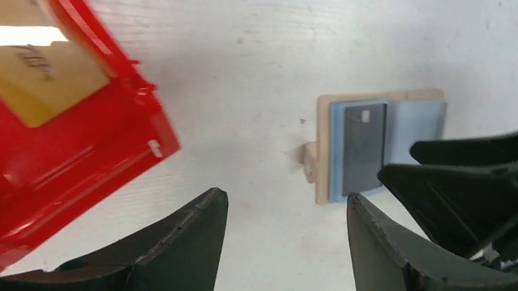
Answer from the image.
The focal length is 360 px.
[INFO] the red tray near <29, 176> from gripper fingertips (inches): 7
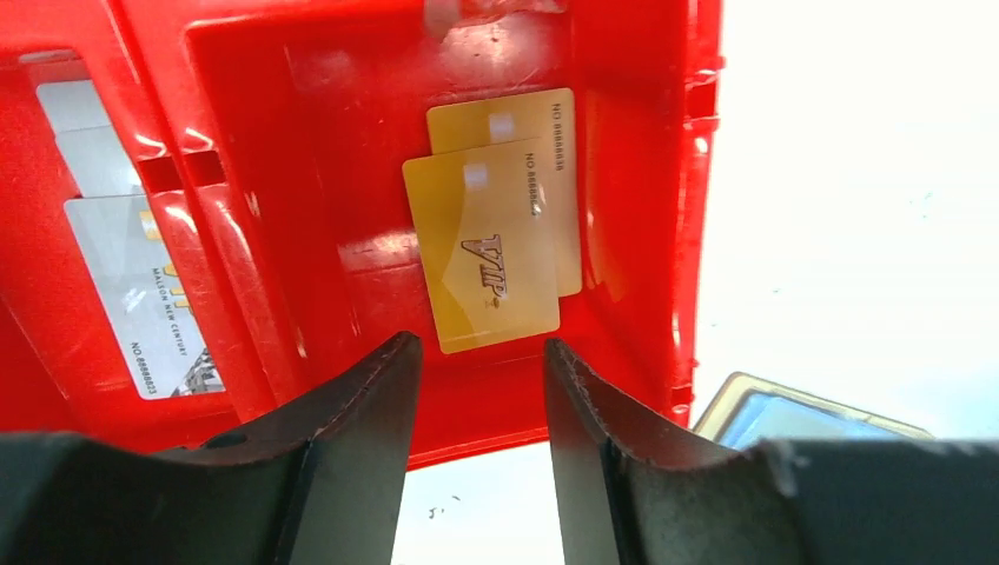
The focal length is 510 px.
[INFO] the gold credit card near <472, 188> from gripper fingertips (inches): 3
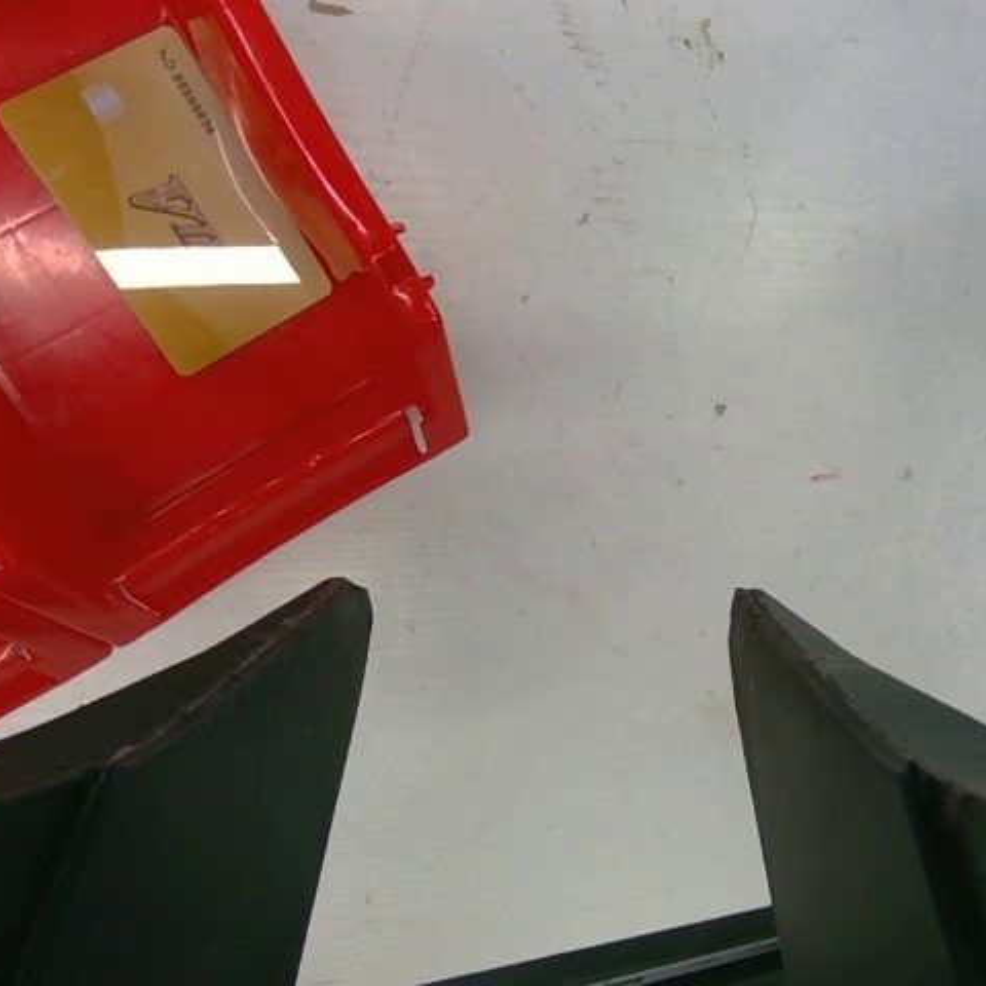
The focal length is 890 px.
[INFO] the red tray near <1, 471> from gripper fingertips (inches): 6
